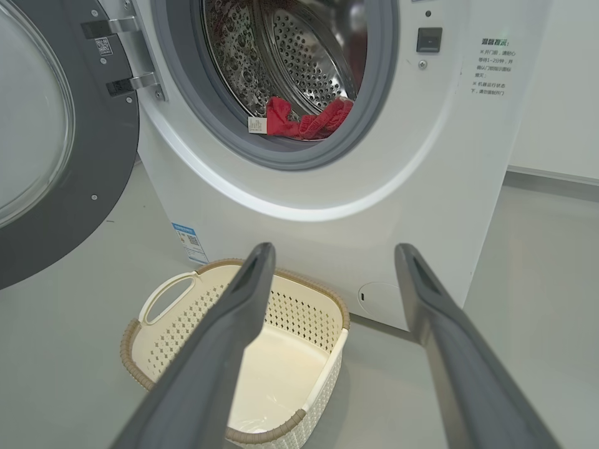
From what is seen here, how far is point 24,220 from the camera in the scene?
361mm

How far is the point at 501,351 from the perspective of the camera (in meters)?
0.46

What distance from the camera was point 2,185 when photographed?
34.1cm

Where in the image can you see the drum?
(297, 55)

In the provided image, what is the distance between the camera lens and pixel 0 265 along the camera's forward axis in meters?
0.35

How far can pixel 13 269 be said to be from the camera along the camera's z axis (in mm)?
359

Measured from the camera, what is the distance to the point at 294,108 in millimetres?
489

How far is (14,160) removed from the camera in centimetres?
34.6

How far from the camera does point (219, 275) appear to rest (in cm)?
51.2
